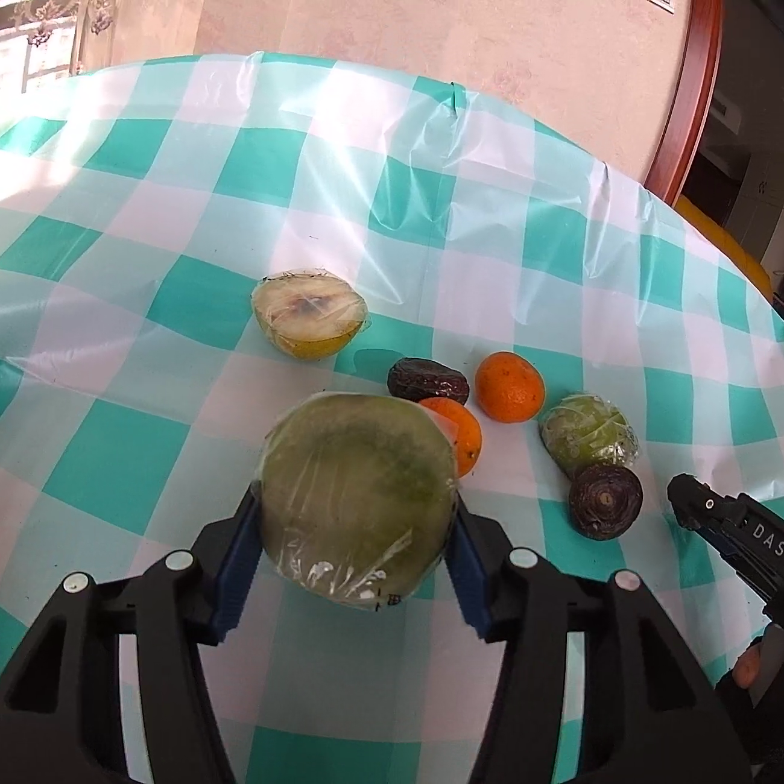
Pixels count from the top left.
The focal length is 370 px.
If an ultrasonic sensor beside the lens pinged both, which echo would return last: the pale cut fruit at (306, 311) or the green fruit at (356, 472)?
The pale cut fruit
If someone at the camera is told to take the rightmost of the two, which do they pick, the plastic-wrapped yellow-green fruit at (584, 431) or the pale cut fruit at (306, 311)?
The plastic-wrapped yellow-green fruit
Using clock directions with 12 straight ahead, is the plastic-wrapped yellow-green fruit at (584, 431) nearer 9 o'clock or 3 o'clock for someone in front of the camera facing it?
9 o'clock
